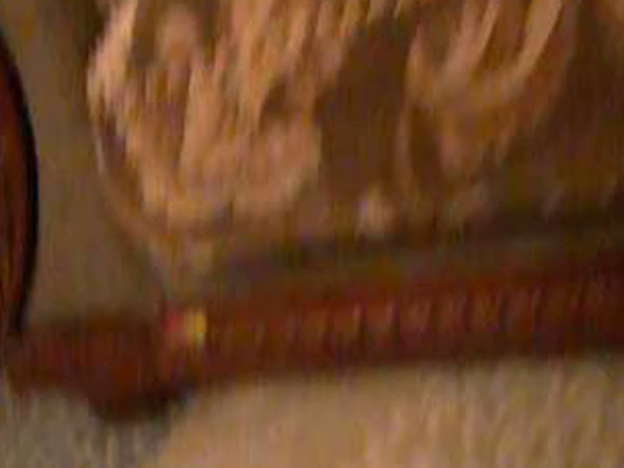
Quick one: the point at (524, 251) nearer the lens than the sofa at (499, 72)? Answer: no
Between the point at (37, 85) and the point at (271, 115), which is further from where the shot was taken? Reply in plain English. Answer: Looks like the point at (37, 85).
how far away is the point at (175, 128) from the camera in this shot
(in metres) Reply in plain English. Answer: 0.630 metres from the camera.
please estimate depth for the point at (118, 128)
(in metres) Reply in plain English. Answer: Roughly 0.652 metres.
